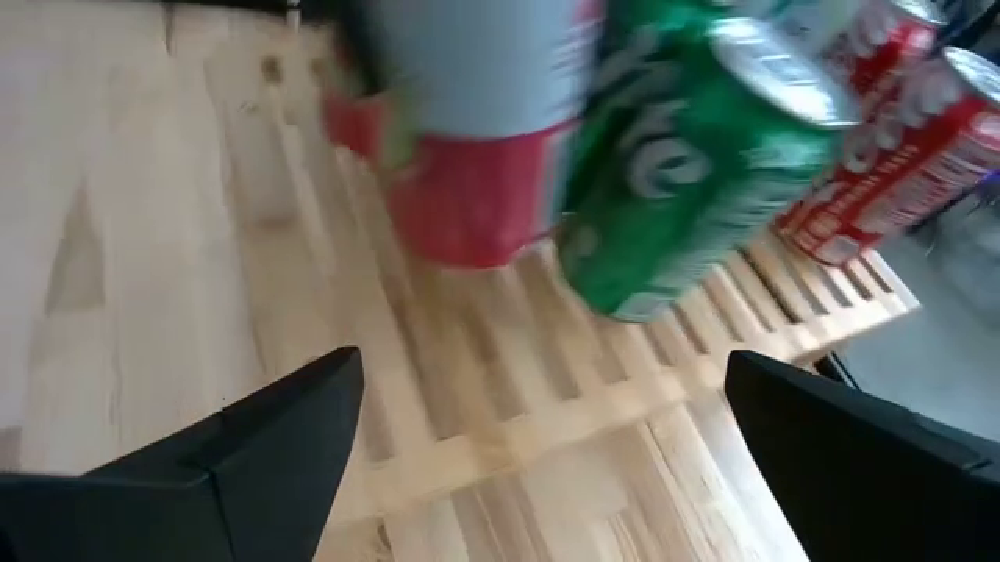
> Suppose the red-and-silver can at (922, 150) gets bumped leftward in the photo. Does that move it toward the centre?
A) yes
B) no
A
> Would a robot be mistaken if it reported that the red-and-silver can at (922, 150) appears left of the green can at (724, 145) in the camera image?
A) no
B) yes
B
